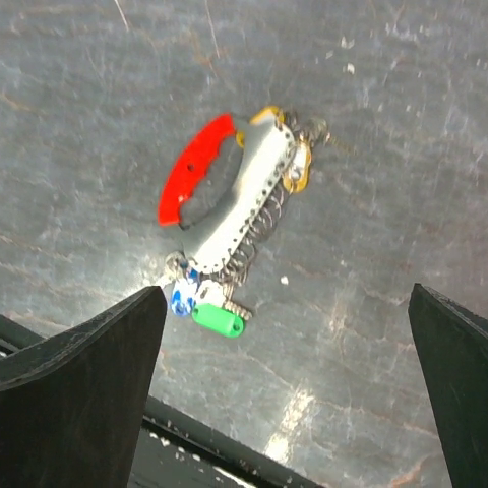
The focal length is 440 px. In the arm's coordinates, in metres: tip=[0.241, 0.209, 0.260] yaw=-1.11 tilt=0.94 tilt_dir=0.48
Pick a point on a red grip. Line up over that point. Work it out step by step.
Red grip: at (196, 158)
Spot straight below the gripper: (297, 278)
Error right in the image ≈ -0.091 m
Error up in the image ≈ 0.110 m
Image right, in the arm's axes = (cos(yaw), sin(yaw)) = (cos(-1.11), sin(-1.11)) = (0.445, -0.896)
Image up, in the arm's axes = (-sin(yaw), cos(yaw)) = (0.896, 0.445)
Move = error right × image right + error up × image up = -0.091 × (0.445, -0.896) + 0.110 × (0.896, 0.445) = (0.058, 0.130) m
New position = tip + move = (0.241, 0.209) + (0.058, 0.130) = (0.299, 0.339) m
Distance to move = √(0.058² + 0.130²) = 0.142 m
Lined up before moving (within 0.02 m)? 0.142 ≥ 0.02, so no
